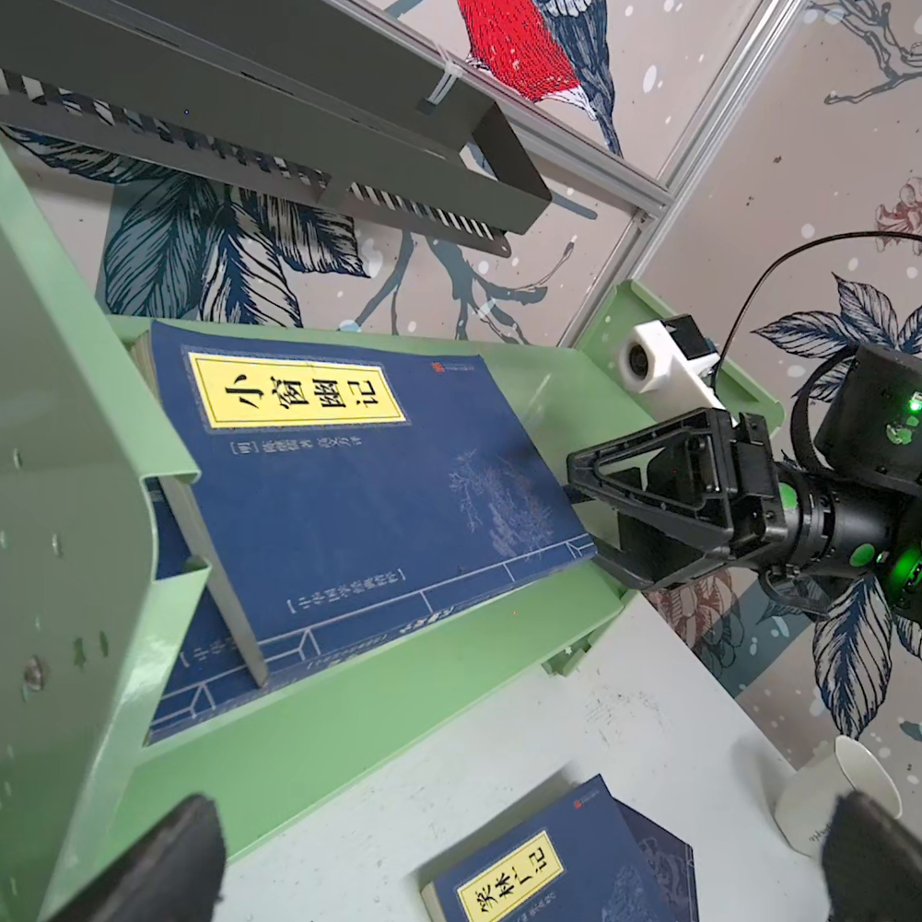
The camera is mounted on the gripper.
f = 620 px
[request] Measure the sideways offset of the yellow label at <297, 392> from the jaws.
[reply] left 4 inches
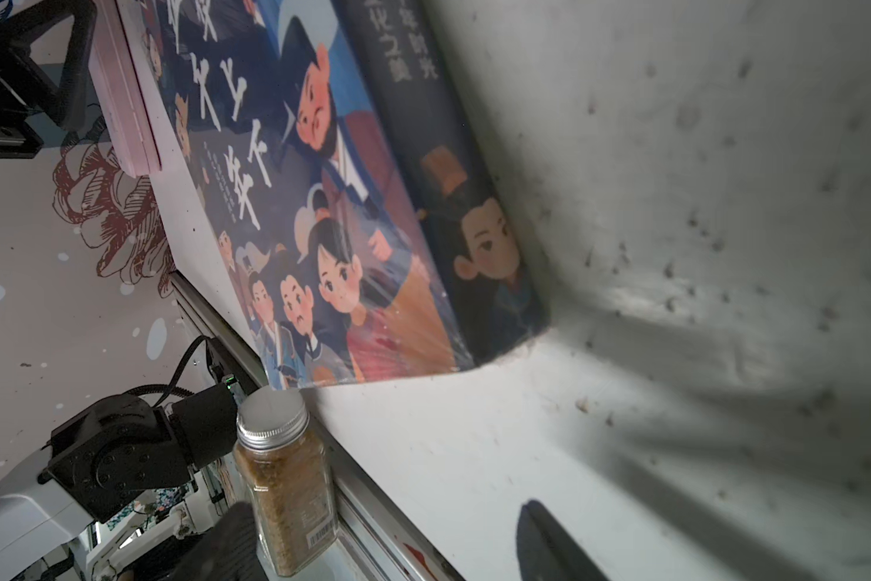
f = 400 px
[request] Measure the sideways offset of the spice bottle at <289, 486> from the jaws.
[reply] left 2 inches
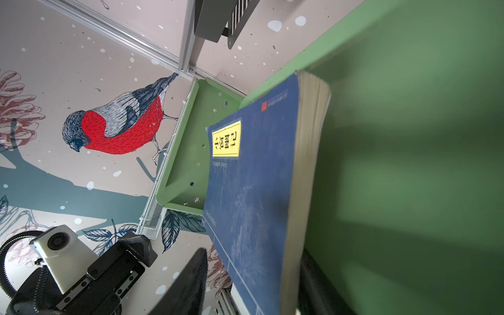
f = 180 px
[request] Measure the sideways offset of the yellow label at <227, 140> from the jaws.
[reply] left 1 inch
